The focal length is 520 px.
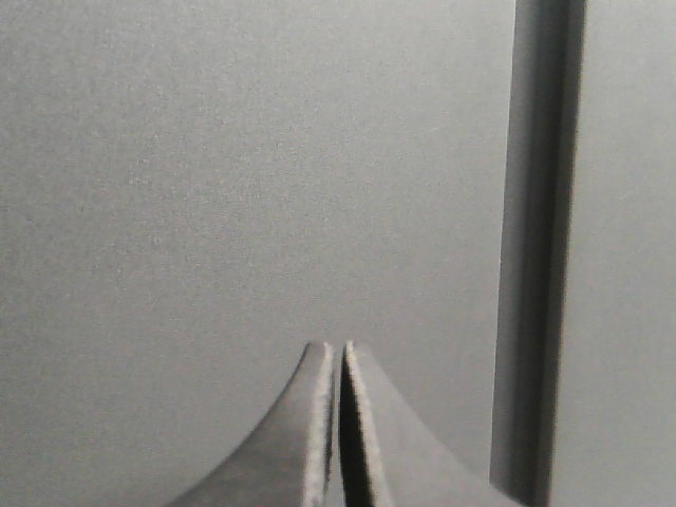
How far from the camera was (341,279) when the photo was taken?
376 mm

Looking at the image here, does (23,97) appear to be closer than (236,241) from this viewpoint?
Yes

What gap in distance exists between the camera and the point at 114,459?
1.014 ft

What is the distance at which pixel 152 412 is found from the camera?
316 mm

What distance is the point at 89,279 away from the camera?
289mm

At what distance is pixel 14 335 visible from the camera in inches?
10.89

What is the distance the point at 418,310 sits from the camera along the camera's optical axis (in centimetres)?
42.7

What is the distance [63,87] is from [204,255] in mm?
118

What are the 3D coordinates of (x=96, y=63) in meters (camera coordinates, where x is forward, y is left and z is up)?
(0.276, 0.128, 0.088)

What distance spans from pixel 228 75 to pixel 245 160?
51mm

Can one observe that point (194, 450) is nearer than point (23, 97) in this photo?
No

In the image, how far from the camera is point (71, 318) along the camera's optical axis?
0.944 ft

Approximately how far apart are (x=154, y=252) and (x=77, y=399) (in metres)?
0.092

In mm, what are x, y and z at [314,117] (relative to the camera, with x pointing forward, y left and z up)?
(344, 16, 75)

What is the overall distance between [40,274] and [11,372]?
0.055m

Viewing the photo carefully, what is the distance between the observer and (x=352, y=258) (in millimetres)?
379

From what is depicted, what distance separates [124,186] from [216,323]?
0.101 metres

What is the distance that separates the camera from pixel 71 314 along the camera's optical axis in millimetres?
287

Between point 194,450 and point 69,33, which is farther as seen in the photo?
point 194,450

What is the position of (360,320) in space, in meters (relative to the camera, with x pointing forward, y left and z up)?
(0.392, -0.017, -0.069)

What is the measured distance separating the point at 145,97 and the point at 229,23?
6.7 cm
